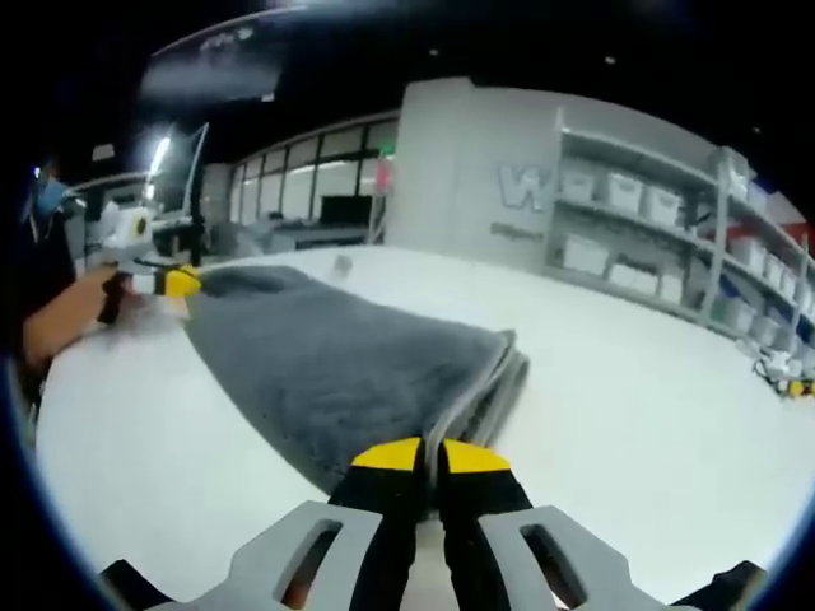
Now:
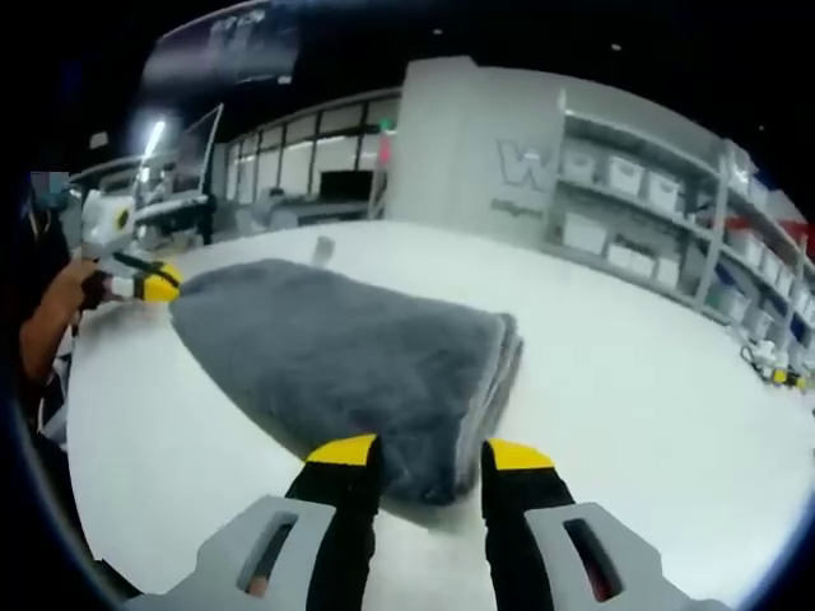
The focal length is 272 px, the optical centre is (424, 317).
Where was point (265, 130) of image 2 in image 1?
[269, 153]
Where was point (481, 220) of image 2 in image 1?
[481, 245]
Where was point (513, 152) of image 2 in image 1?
[512, 173]
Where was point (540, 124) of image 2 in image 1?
[538, 144]
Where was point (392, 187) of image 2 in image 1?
[391, 212]
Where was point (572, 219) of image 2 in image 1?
[572, 241]
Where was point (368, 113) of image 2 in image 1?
[369, 137]
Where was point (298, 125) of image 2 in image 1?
[300, 148]
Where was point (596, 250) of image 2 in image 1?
[598, 271]
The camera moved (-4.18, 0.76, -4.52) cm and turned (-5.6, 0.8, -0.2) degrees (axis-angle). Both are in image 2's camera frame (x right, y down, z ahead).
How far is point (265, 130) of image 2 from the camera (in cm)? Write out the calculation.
Same point in image 1: (269, 153)
Lens distortion: too large to triangulate
Depth by eye: about 372.6 cm
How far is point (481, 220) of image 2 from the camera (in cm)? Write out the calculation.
Same point in image 1: (481, 245)
Lens distortion: small
With the camera's turn undone = (481, 245) rotated by (5.6, -0.8, 0.2) degrees = (479, 216)
Shift in y = 216 - 220 = -4 px, too small to triangulate
Depth by eye: about 255.3 cm
